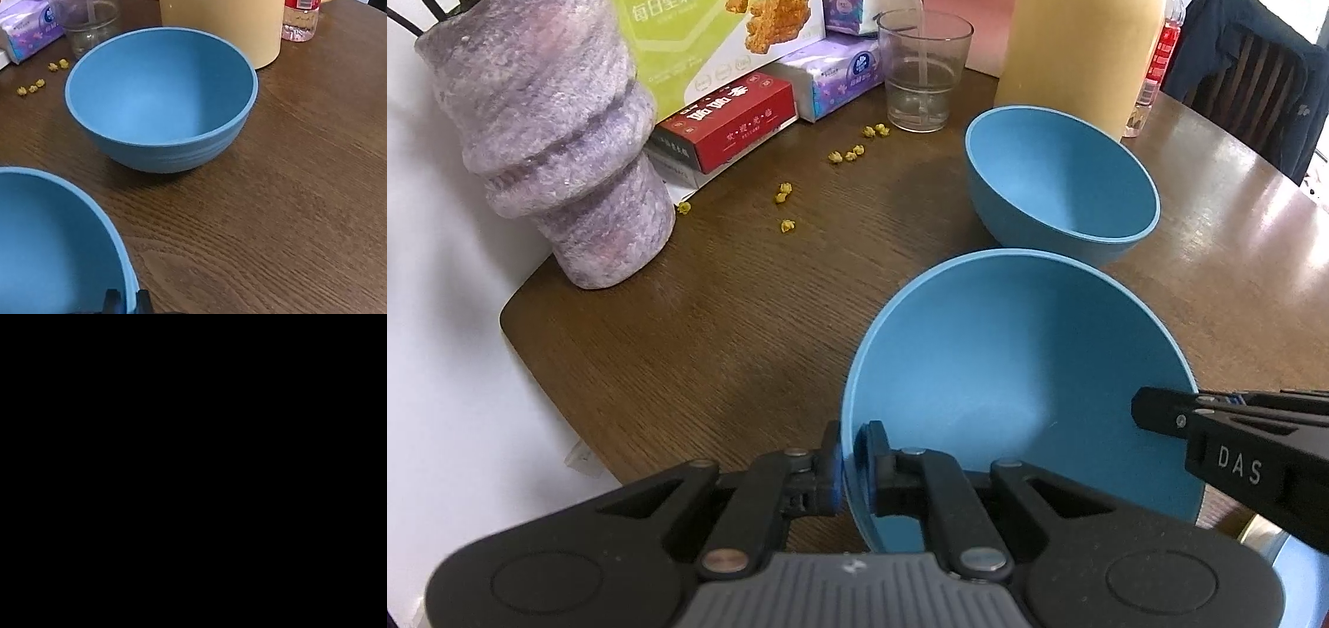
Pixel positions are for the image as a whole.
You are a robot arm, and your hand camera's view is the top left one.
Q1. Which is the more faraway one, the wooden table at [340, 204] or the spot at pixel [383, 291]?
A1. The wooden table at [340, 204]

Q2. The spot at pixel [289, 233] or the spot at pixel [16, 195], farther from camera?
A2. The spot at pixel [289, 233]

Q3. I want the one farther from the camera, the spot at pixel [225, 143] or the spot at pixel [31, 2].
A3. The spot at pixel [31, 2]

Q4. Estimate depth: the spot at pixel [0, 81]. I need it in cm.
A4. 39.8 cm

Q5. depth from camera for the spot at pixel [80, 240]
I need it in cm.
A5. 16.6 cm

